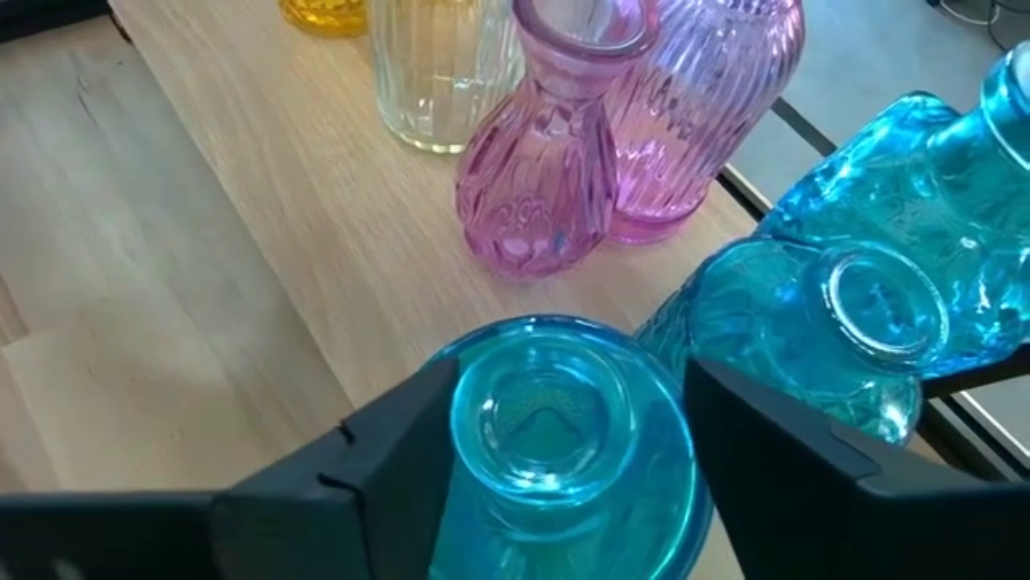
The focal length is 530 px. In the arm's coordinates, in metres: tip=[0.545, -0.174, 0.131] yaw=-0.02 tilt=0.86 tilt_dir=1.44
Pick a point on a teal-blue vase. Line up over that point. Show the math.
Teal-blue vase: at (554, 435)
Spot straight below the gripper: (573, 383)
Gap right in the image ≈ -0.004 m
Gap up in the image ≈ -0.010 m
Image right, in the arm's axes = (cos(yaw), sin(yaw)) = (cos(-0.02), sin(-0.02)) = (1.000, -0.020)
Image up, in the arm's axes = (-sin(yaw), cos(yaw)) = (0.020, 1.000)
Move = gap right · image right + gap up · image up = -0.004 · (1.000, -0.020) + (-0.010) · (0.020, 1.000) = (-0.004, -0.010) m
Target = tip + move = (0.545, -0.174) + (-0.004, -0.010) = (0.541, -0.184) m
Length of the move = √((-0.004)² + (-0.010)²) = 0.011 m
Lined up before moving (within 0.02 m)? 0.011 < 0.02, so yes
